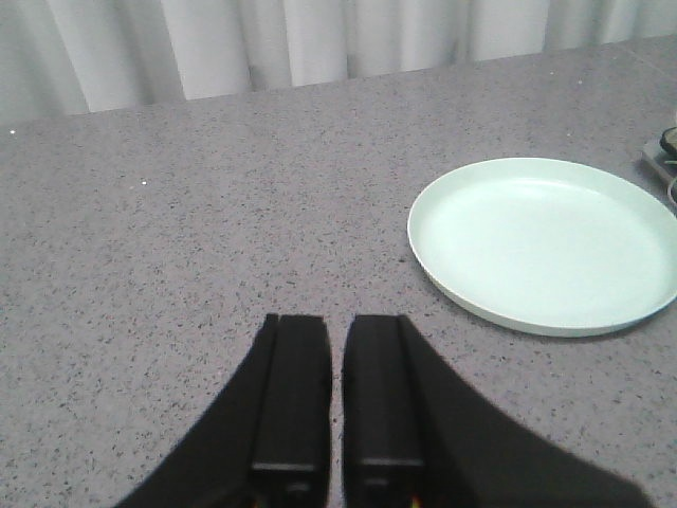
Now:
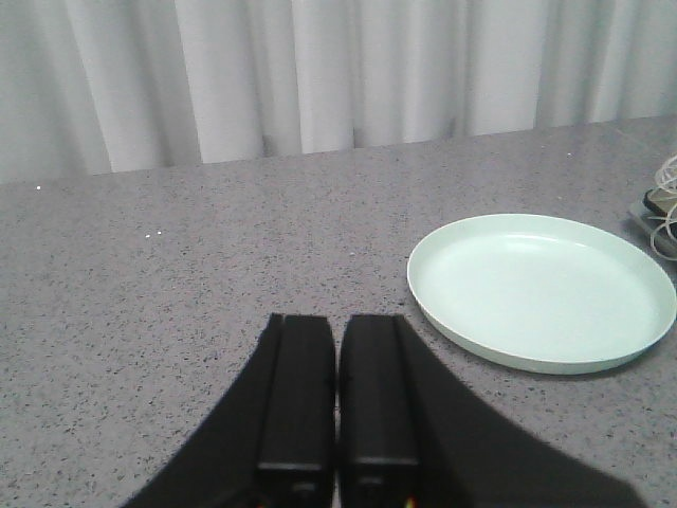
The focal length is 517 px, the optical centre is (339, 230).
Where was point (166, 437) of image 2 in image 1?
[163, 411]
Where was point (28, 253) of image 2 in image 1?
[7, 208]
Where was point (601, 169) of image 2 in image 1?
[613, 100]
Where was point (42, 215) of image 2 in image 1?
[19, 164]
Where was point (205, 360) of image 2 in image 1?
[200, 326]
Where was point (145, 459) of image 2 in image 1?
[143, 435]
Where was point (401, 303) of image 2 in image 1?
[401, 260]
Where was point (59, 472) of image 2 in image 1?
[57, 450]
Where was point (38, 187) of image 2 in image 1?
[12, 132]
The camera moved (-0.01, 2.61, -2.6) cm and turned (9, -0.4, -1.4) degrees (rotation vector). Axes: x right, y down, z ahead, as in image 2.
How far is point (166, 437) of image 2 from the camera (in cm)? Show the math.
In image 1: (163, 411)
Lens distortion: small
With the camera's turn undone = (163, 411) rotated by (-9, 0.4, 1.4) degrees = (149, 503)
Shift in y = 503 - 437 = 66 px
Pixels from centre = 503 - 230 = 273 px
Depth = (focal length * move down - pixels from centre * move ahead) / shift = (517 * 2.61 - 273 * (-2.6)) / 66 = (1349.37 - (-709.8)) / 66 = 2059.17 / 66 = 31.2 cm
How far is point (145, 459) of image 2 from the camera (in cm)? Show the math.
In image 1: (143, 435)
Lens distortion: small
With the camera's turn undone = (143, 435) rotated by (-9, 0.4, 1.4) degrees = (125, 530)
Shift in y = 530 - 459 = 71 px
Pixels from centre = 530 - 230 = 300 px
Depth = (focal length * move down - pixels from centre * move ahead) / shift = (517 * 2.61 - 300 * (-2.6)) / 71 = (1349.37 - (-780)) / 71 = 2129.37 / 71 = 30.0 cm
